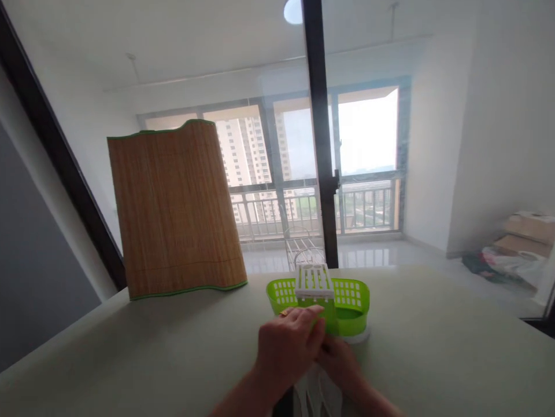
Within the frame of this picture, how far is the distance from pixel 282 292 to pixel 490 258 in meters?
2.491

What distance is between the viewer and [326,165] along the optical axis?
76.2cm

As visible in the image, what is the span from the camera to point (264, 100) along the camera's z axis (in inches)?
85.79

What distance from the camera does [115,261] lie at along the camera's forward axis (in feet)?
3.149

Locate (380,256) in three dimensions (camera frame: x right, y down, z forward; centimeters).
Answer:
(177.3, 110.2, 317.6)

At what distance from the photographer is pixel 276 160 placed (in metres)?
1.992

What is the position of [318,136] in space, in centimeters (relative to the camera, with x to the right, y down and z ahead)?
(15.7, -37.0, 72.9)

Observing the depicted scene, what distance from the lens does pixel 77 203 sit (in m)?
0.847

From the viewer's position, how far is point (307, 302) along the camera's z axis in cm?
34.1

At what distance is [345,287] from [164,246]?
2.105ft

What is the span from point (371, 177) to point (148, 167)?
36.61 inches

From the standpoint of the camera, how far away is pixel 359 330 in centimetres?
39.5

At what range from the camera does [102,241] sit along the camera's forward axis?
2.997ft

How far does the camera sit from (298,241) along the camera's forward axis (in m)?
1.693

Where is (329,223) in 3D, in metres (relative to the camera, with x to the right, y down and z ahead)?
(0.236, 0.089, 0.831)

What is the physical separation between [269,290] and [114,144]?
0.904 meters
